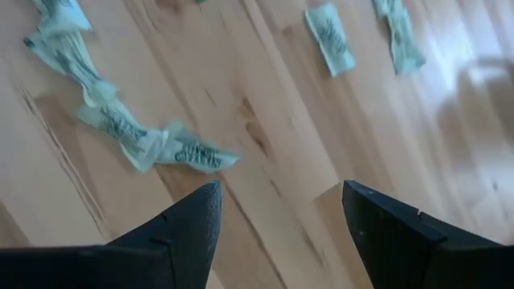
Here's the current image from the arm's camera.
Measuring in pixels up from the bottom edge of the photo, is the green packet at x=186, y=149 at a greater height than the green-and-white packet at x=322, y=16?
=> No.
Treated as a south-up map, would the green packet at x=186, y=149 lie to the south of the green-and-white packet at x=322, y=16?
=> No.
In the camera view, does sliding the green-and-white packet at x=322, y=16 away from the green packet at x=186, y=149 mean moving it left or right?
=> Right.
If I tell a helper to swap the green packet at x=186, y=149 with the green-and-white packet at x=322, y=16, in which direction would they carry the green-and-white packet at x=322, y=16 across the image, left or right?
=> Left.
